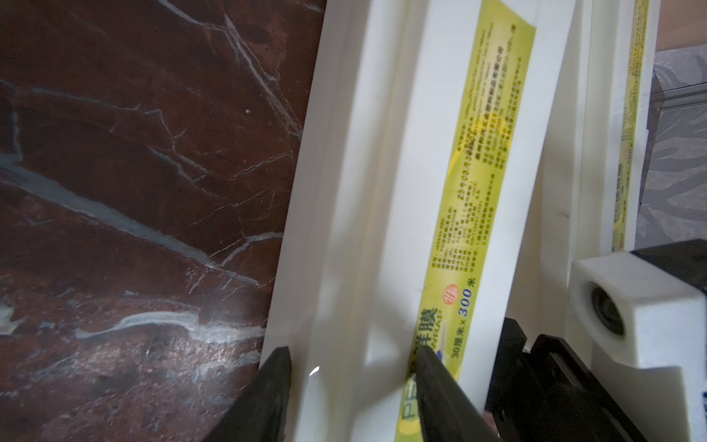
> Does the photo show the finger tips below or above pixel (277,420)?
Above
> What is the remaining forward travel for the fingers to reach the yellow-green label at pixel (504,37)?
4.0 centimetres
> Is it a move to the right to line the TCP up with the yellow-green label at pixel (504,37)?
Yes
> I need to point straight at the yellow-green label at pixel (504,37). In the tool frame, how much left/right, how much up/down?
Right: 5.2 centimetres, up: 10.2 centimetres
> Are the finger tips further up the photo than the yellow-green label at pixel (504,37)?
No
